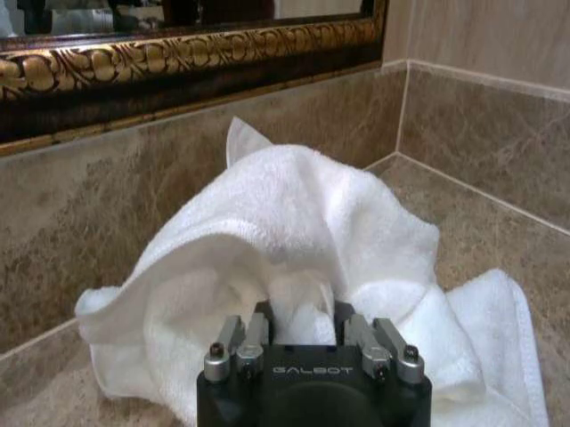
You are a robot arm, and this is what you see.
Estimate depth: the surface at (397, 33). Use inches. about 17.4 in
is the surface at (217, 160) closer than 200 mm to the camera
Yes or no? no
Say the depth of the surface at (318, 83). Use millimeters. about 352 mm
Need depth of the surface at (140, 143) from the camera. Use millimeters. about 246 mm
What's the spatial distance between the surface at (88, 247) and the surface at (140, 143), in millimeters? about 79 mm
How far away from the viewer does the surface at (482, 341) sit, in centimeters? about 19.4 cm
